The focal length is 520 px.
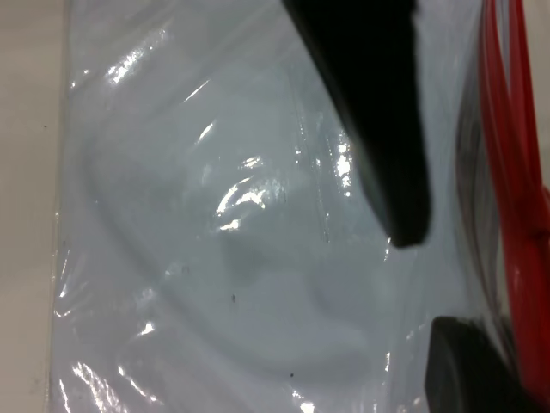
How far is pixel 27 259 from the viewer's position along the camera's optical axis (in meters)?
0.228

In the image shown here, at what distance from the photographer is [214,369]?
205 millimetres

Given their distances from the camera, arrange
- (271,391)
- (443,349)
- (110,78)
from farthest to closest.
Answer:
1. (110,78)
2. (271,391)
3. (443,349)

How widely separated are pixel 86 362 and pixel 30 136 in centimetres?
11.3

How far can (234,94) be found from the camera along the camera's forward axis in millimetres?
257

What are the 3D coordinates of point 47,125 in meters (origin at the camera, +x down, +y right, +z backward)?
(-0.041, -0.107, -0.254)

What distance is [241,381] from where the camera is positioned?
0.204m

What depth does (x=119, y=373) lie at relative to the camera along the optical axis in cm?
20.7

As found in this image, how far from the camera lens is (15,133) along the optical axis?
0.254 meters

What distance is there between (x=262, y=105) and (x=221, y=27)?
5.0cm

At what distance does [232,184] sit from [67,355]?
98 mm

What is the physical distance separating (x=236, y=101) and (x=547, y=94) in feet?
0.452

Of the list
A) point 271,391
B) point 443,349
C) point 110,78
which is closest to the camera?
point 443,349

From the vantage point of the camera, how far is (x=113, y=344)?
21.1 cm

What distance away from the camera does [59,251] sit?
0.229 meters

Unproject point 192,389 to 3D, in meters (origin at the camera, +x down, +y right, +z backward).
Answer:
(0.068, -0.030, -0.201)

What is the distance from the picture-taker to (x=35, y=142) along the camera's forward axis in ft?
0.821

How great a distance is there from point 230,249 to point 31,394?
0.095m

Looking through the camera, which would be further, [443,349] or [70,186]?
[70,186]

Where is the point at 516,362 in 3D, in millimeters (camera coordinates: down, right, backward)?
(33, 54, -116)

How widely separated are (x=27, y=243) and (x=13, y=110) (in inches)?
2.89

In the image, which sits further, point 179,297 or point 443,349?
point 179,297

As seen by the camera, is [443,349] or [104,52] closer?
[443,349]
